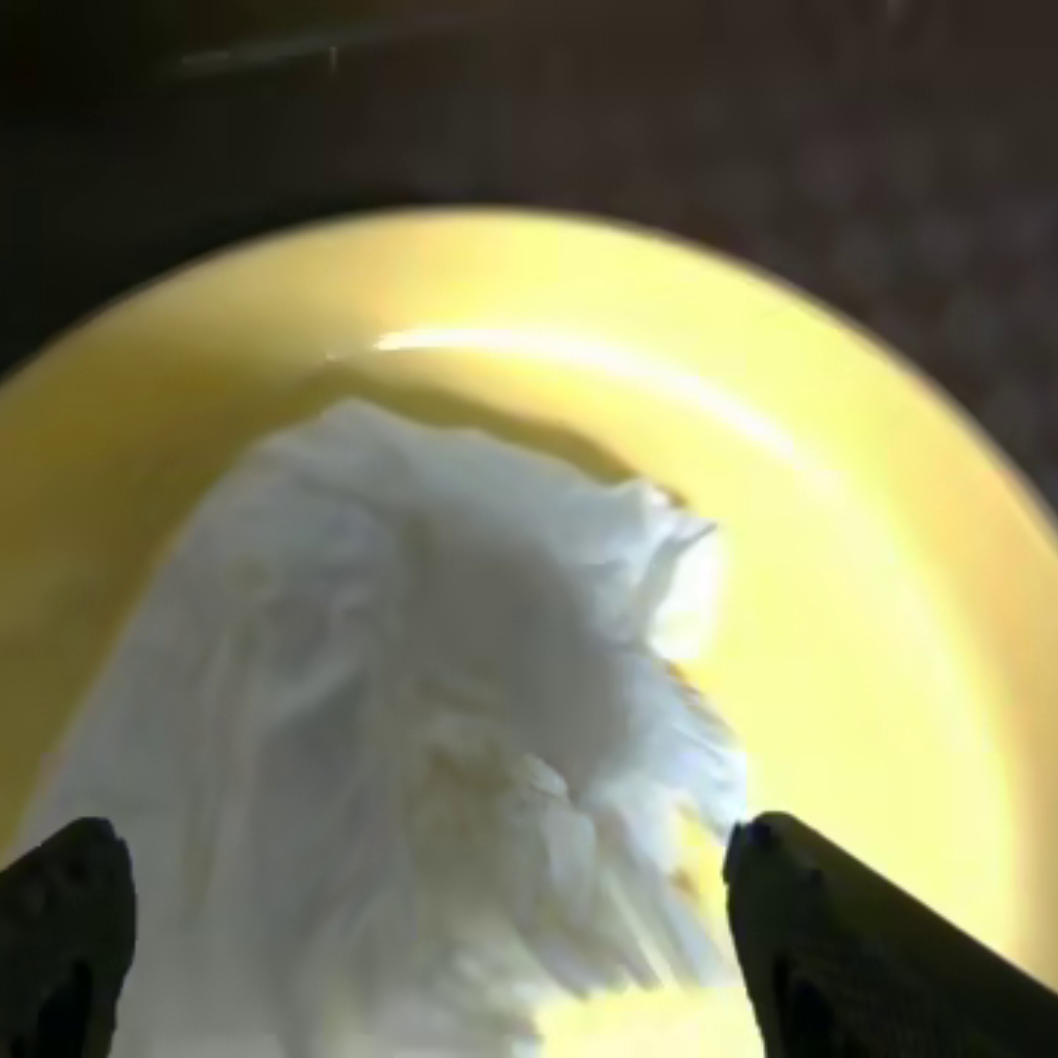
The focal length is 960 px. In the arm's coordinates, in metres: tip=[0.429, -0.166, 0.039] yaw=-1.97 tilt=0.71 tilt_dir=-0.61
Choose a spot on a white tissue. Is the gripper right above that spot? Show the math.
White tissue: at (395, 747)
Where the gripper would land: (373, 839)
Error right in the picture ~ 0.003 m
Error up in the picture ~ 0.012 m
Picture right, in the arm's axes = (cos(yaw), sin(yaw)) = (cos(-1.97), sin(-1.97)) = (-0.389, -0.921)
Picture up, in the arm's axes = (-sin(yaw), cos(yaw)) = (0.921, -0.389)
Move = error right * picture right + error up * picture up = 0.003 * (-0.389, -0.921) + 0.012 * (0.921, -0.389) = (0.010, -0.007) m
New position = tip + move = (0.429, -0.166) + (0.010, -0.007) = (0.439, -0.173) m
Length of the move = sqrt(0.010**2 + (-0.007)**2) = 0.012 m
Lined up (within 0.02 m)? 0.012 < 0.02, so yes
